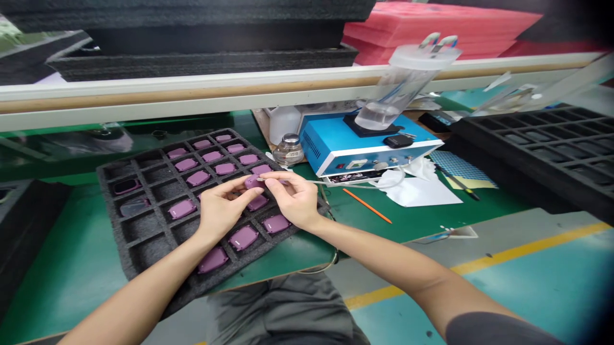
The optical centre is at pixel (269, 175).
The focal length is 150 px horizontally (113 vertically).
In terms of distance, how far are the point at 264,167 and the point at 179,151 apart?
0.25 m

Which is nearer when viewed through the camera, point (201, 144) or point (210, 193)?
point (210, 193)

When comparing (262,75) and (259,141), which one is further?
(259,141)

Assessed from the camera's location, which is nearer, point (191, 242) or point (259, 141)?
point (191, 242)

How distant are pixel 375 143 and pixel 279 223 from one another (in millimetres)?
291

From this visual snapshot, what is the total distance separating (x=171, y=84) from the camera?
0.739ft

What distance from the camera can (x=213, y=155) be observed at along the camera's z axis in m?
0.42

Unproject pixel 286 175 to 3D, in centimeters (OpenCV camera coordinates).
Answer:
(2.7, 0.1, 24.6)

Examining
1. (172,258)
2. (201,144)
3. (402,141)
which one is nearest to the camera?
(172,258)

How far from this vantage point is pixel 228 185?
0.25 meters

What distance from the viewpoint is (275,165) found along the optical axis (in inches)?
15.28

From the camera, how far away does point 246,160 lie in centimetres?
40.4

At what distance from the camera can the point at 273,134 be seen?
0.42m

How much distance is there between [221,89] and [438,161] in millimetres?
635

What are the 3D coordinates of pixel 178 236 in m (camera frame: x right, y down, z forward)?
(-0.173, 0.155, 0.294)

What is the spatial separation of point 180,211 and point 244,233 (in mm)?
142

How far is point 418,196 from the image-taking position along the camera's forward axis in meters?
0.38

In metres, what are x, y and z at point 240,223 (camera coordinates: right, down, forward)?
(-0.056, 0.124, 0.296)

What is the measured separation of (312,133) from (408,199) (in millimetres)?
310

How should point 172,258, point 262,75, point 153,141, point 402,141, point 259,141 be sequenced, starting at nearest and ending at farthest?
point 172,258 → point 262,75 → point 402,141 → point 259,141 → point 153,141

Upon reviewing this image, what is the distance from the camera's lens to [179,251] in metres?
0.21

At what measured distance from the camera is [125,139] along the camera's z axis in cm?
94.4

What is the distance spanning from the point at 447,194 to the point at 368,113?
0.34 m
